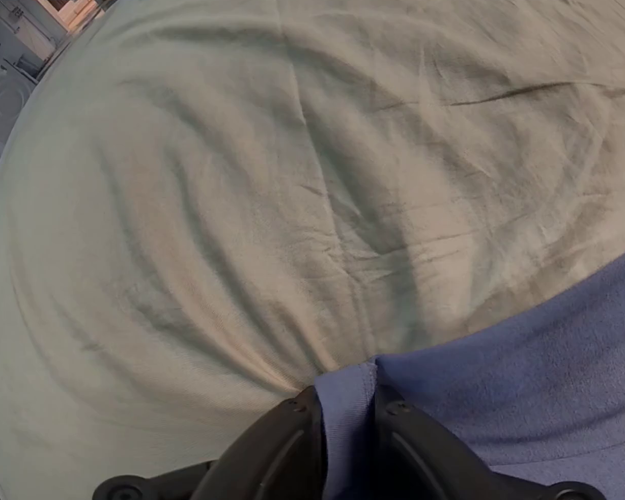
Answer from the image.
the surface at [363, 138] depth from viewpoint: 5 inches
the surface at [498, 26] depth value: 4 inches
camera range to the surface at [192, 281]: 5 inches
